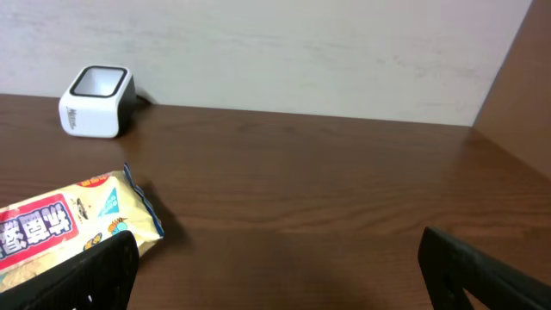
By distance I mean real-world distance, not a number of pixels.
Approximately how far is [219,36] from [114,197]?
39.0 centimetres

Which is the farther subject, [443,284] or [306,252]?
[306,252]

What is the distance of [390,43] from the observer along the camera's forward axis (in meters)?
0.57

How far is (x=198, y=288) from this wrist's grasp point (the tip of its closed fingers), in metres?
0.20

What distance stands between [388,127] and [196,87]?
42.9 cm

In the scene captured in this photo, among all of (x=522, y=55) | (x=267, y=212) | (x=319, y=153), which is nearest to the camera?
(x=267, y=212)

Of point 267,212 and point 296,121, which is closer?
point 267,212

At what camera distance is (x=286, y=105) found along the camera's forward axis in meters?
0.62

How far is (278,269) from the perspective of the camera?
0.28 meters

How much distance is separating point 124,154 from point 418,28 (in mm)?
597

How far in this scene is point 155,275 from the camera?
0.26m

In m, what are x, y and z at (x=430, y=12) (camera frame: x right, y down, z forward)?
(0.313, -0.280, 0.548)

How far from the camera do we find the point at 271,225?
1.090ft

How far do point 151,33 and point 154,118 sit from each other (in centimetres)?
16.2

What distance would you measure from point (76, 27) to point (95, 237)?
0.46 metres

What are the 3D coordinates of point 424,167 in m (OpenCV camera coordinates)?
(0.268, 0.024, 0.490)

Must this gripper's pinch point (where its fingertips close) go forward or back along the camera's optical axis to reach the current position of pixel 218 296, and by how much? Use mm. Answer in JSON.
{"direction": "forward", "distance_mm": 155}

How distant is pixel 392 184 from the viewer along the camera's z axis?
434mm

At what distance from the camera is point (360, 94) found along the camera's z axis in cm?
62.2

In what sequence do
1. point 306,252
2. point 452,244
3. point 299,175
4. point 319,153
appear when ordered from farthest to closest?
point 319,153 → point 299,175 → point 306,252 → point 452,244

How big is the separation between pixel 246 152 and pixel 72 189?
0.845 ft

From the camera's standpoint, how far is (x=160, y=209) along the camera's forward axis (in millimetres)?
334

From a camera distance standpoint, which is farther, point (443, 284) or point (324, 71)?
point (324, 71)

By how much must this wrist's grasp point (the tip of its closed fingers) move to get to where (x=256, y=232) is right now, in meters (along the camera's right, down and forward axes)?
(-0.019, 0.055, 0.225)

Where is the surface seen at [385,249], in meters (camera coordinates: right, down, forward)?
(0.129, 0.110, 0.319)

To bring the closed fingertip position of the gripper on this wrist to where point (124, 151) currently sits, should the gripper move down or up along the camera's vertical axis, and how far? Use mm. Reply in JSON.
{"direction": "up", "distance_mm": 38}

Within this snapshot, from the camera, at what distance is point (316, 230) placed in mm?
333
